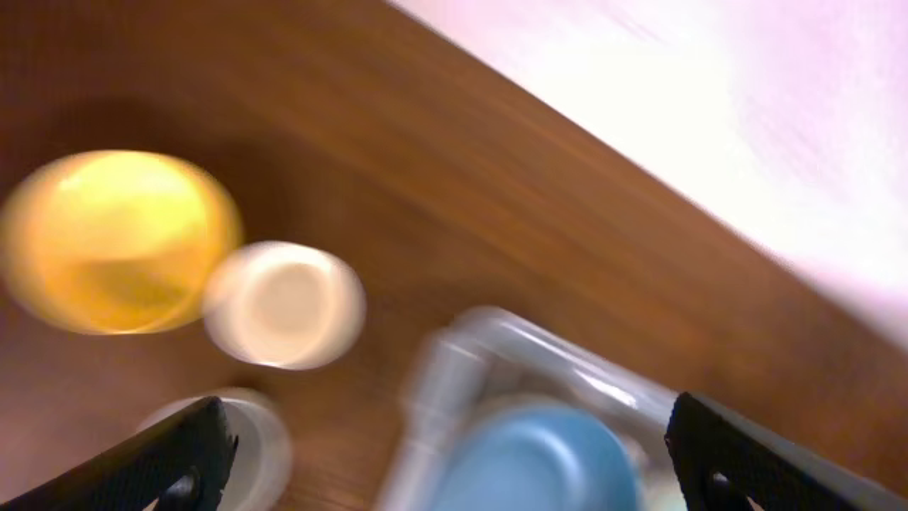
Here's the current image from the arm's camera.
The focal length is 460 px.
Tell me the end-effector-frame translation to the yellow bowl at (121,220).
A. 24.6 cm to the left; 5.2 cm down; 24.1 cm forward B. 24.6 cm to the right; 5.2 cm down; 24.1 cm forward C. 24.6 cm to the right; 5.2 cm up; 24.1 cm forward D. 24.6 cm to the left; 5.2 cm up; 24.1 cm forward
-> A.
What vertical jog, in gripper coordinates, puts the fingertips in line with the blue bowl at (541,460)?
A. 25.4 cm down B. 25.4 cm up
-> A.
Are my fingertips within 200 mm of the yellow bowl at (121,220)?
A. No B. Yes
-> A.
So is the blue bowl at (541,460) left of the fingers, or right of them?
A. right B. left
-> A.
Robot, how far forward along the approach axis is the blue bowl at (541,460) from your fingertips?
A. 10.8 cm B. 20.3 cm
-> B.
